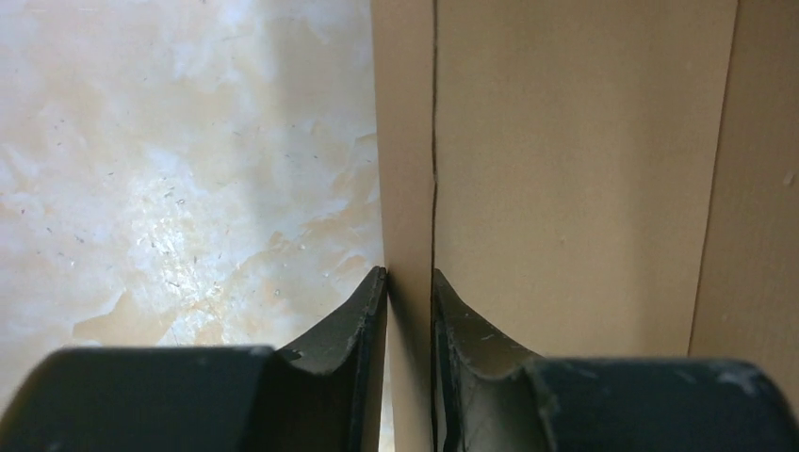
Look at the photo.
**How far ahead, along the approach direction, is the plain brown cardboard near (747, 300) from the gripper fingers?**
1.0in

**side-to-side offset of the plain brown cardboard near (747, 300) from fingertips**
right 7.1in

